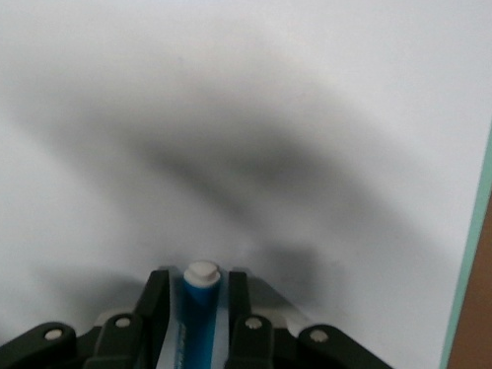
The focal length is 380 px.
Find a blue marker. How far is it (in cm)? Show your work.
Position in the image: (200, 281)
Edge pixels: (179, 325), (214, 329)
Apparent size = sqrt((214 - 179)**2 + (329 - 325)**2) = 35 px
True size ~ 1.5 cm
Depth = focal length * true size / apparent size = 380 * 1.5 / 35 = 16.3 cm
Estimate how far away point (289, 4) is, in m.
0.146
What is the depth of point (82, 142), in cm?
16.0
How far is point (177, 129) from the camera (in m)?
0.156
